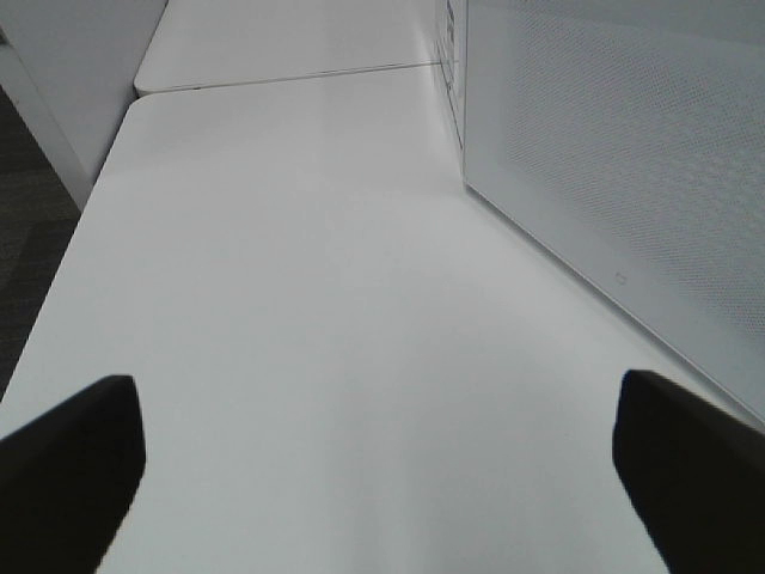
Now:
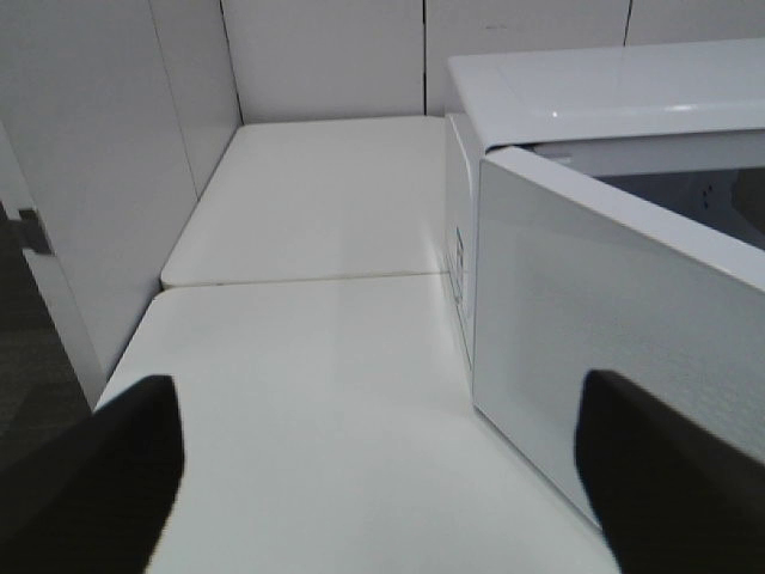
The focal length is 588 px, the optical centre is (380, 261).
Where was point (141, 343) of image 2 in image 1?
[123, 149]
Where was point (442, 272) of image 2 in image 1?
[433, 62]
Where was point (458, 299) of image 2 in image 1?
[449, 84]
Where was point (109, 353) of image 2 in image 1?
[91, 158]
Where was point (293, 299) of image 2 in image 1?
[276, 98]
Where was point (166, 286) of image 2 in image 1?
[142, 93]
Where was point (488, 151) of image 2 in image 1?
out of view
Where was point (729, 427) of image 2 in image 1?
[725, 147]
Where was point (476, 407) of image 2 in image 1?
[467, 185]
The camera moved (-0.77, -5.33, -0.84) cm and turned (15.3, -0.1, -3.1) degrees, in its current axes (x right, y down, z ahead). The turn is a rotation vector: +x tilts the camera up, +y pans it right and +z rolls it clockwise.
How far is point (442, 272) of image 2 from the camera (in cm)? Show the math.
In image 1: (433, 62)
Lens distortion: small
Without the rotation = (433, 62) rotated by (-15.3, 0.1, 3.1) degrees = (437, 229)
Disparity in y = 229 - 272 = -43 px
Pixels from centre = 229 - 261 = -32 px
Depth = (focal length · move down - pixels from centre · move ahead) / disparity = (588 · (-5.33) - (-32) · (-0.84)) / (-43) = (-3134.04 - 26.88) / (-43) = -3160.92 / (-43) = 73.5 cm
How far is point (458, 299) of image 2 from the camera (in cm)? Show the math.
In image 1: (449, 84)
Lens distortion: small
Without the rotation = (449, 84) rotated by (-15.3, 0.1, 3.1) degrees = (452, 250)
Disparity in y = 250 - 299 = -49 px
Pixels from centre = 250 - 261 = -11 px
Depth = (focal length · move down - pixels from centre · move ahead) / disparity = (588 · (-5.33) - (-11) · (-0.84)) / (-49) = (-3134.04 - 9.24) / (-49) = -3143.28 / (-49) = 64.1 cm
